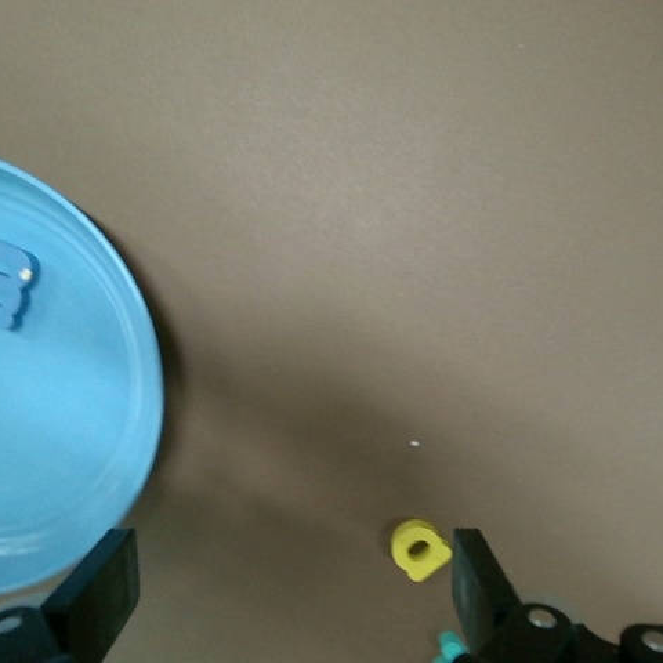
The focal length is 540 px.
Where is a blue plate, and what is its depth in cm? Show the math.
Position in the image: (24, 379)
Opposite edges: (23, 173), (23, 586)
Apparent span = 586 - 173 = 413 px
Actual span ≈ 18.1 cm
Depth = focal length * actual span / apparent span = 540 * 18.1 / 413 = 23.7 cm
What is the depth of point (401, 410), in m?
0.25
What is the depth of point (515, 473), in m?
0.26
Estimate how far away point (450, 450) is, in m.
0.26
